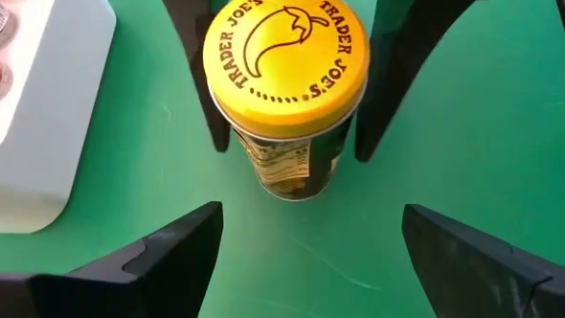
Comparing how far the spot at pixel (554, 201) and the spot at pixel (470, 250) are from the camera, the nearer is the spot at pixel (470, 250).
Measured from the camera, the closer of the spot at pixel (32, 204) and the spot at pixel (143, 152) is the spot at pixel (32, 204).
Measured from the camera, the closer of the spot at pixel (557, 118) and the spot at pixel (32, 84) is the spot at pixel (32, 84).
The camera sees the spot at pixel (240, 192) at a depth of 0.187 metres.
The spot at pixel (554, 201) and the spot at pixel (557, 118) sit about 0.053 metres from each other.
